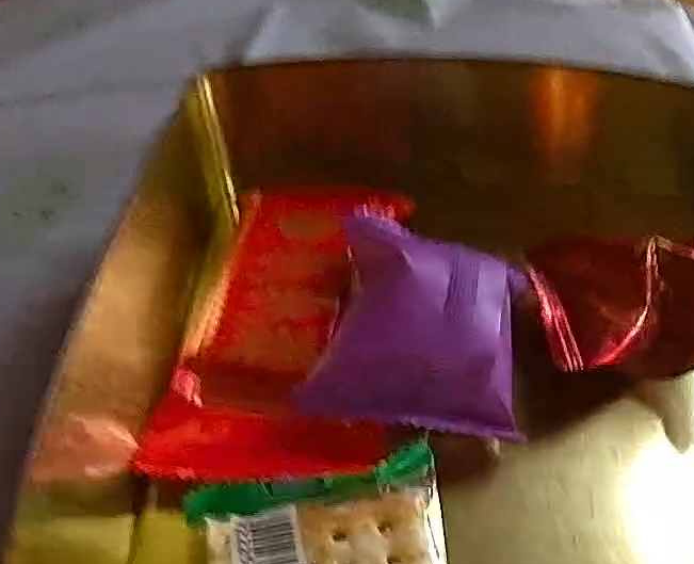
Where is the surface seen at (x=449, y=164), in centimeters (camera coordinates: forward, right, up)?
(22.8, 3.6, 4.2)

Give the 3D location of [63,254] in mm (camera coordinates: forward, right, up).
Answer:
(222, -102, 14)

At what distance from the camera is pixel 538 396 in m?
0.171

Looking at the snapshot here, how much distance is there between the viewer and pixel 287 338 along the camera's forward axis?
0.169 meters

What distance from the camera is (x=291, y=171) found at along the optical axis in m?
0.230

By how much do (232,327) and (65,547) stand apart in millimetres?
77

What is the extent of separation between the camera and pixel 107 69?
0.314 m

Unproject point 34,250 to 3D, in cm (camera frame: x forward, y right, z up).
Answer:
(22.5, -11.5, 1.7)

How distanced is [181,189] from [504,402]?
0.353ft

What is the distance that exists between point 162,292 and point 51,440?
6.5 cm

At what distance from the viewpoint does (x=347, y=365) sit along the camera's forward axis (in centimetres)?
15.4

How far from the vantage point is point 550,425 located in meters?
0.165

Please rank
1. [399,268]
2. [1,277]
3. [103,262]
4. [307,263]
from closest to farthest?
[103,262]
[399,268]
[307,263]
[1,277]

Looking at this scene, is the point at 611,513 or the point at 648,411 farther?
the point at 648,411

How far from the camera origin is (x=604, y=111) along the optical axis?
8.16 inches

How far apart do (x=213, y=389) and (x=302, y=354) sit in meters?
0.024

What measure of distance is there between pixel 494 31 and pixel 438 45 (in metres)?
0.034

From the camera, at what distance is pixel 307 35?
1.051 ft

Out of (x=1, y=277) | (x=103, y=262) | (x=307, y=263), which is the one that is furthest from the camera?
(x=1, y=277)

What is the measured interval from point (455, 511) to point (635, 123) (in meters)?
0.148

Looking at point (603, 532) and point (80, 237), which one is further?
point (80, 237)

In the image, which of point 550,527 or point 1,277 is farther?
point 1,277

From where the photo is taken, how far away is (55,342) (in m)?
0.194
